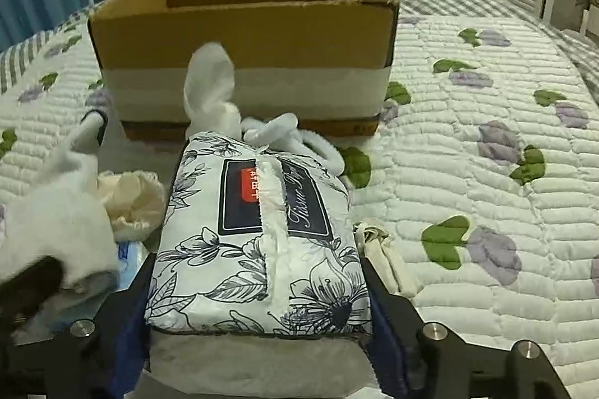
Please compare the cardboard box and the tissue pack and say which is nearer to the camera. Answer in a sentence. The cardboard box and the tissue pack differ in depth, and the closer of them is the tissue pack.
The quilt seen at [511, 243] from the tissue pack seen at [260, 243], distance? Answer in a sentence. The direct distance between the quilt and the tissue pack works out to 6.9 inches.
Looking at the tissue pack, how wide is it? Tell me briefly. Measured across, the tissue pack comes to 2.4 inches.
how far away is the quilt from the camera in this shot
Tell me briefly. The quilt sits 6.7 inches from the camera.
